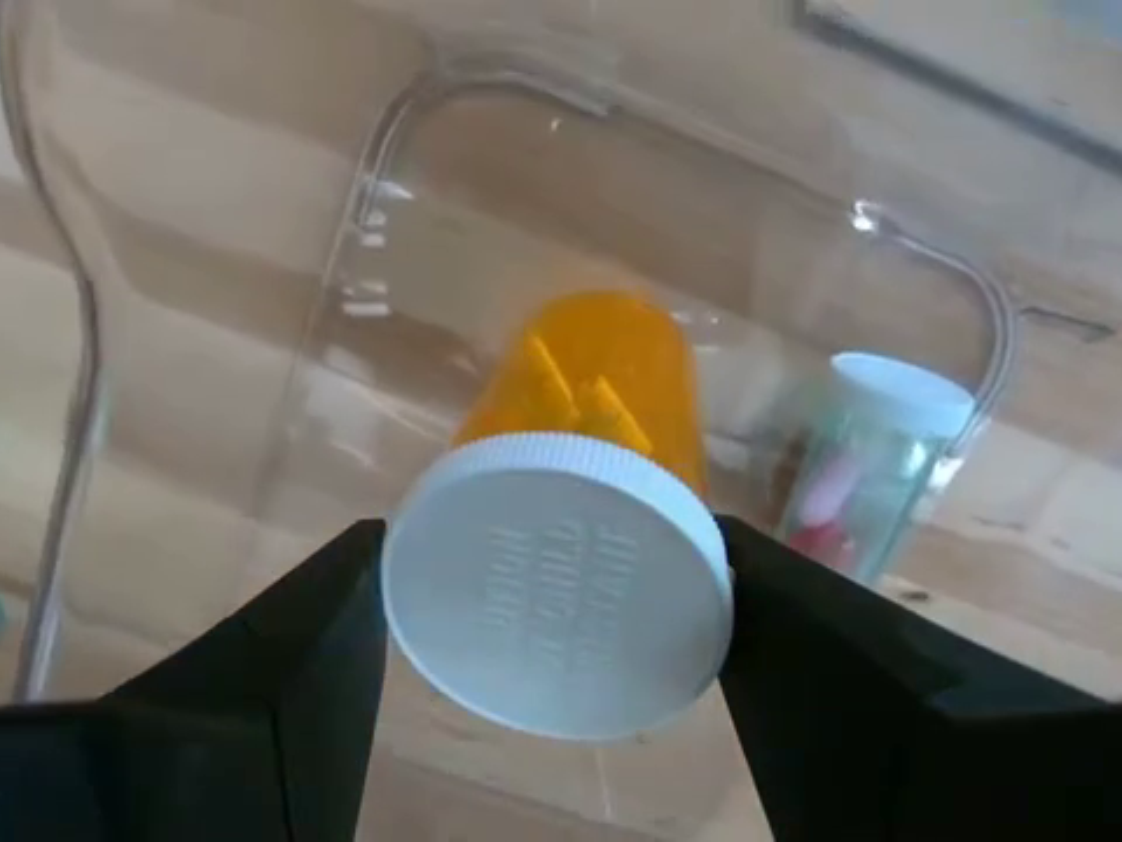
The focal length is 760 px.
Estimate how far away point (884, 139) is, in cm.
15.1
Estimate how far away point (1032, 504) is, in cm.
18.0
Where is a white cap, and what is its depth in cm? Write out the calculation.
Location: (557, 585)
Edges: (384, 585), (730, 585)
Apparent size = 730 - 384 = 346 px
True size ~ 4.0 cm
Distance from the camera = focal length * true size / apparent size = 760 * 4.0 / 346 = 8.8 cm
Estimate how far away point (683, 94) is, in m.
0.149
